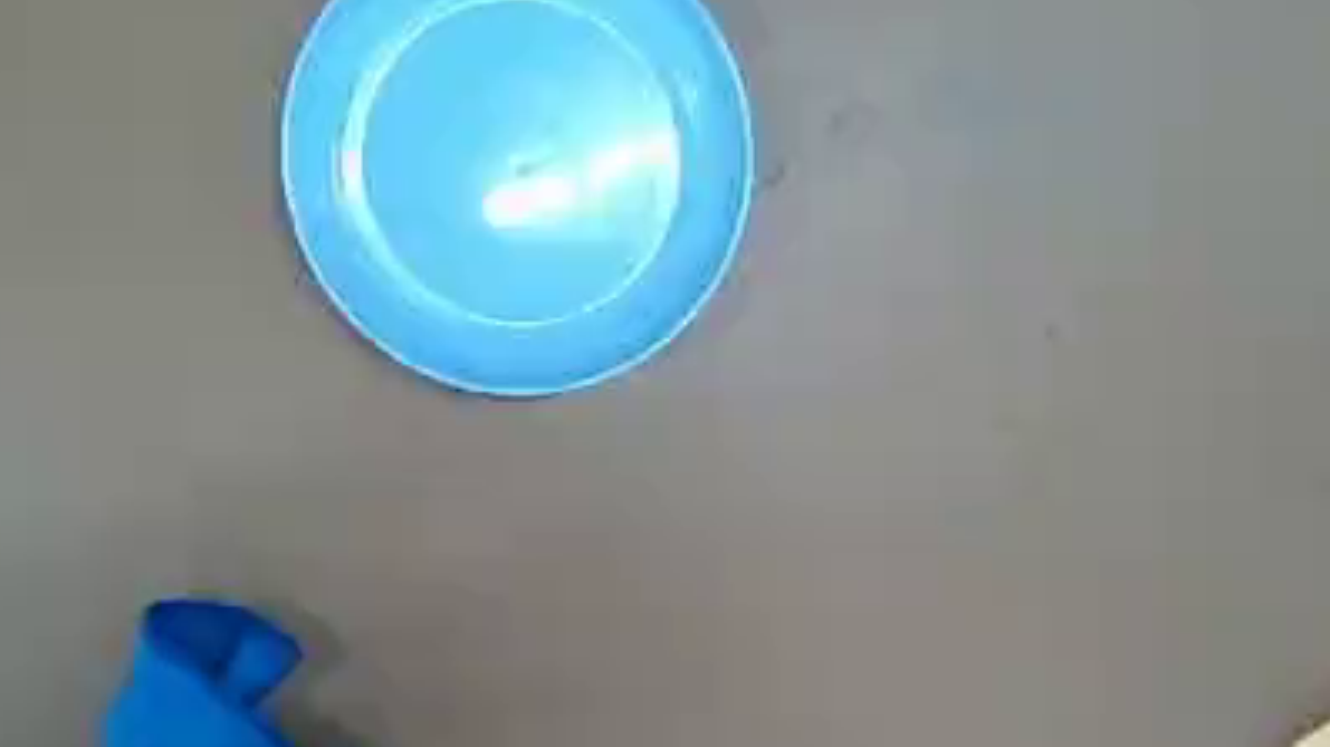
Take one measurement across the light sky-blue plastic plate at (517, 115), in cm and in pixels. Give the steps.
Real size ≈ 19.8 cm
Opposite edges: (283, 152), (752, 152)
Size in pixels = 752 - 283 = 469 px
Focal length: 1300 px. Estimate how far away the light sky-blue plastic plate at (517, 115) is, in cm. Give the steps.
Distance from the camera = focal length · real size / size in pixels = 1300 · 19.8 / 469 = 54.9 cm
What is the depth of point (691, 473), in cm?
59.9
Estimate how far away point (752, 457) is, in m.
0.599
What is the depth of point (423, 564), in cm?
59.9
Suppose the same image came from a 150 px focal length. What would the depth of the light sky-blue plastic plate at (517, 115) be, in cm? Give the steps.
Distance from the camera = focal length · real size / size in pixels = 150 · 19.8 / 469 = 6.3 cm
